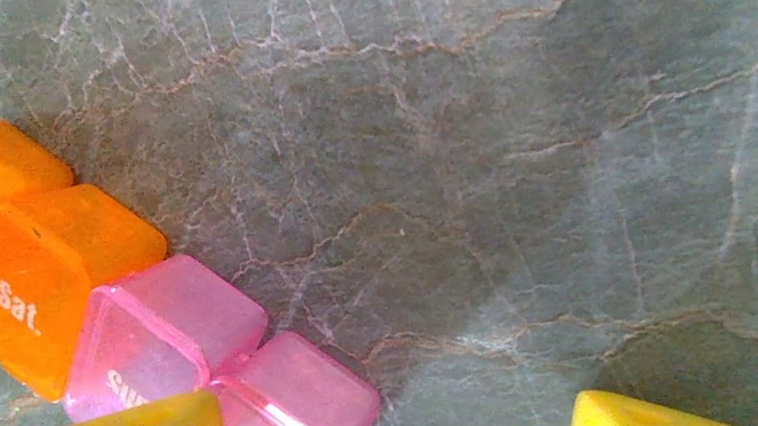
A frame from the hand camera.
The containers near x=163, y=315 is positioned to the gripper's left.
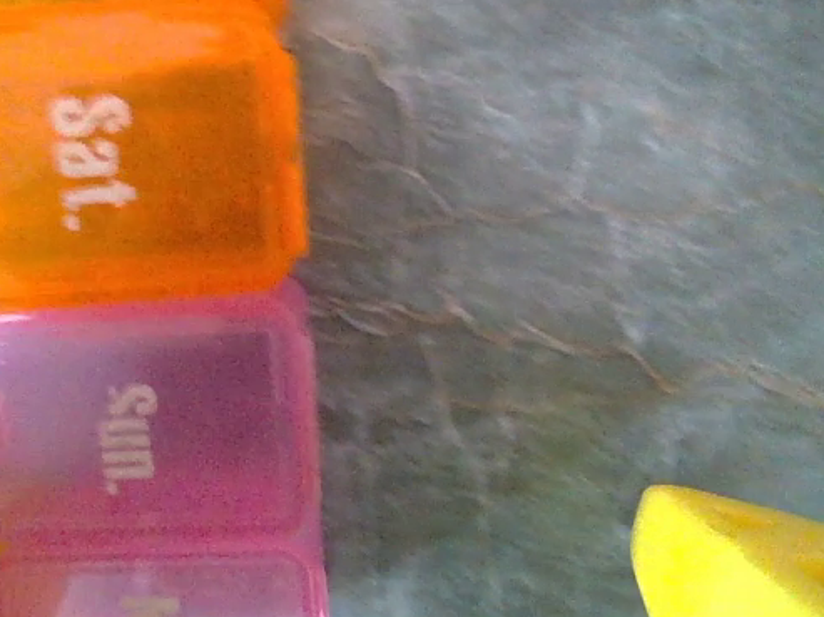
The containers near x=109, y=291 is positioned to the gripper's left.
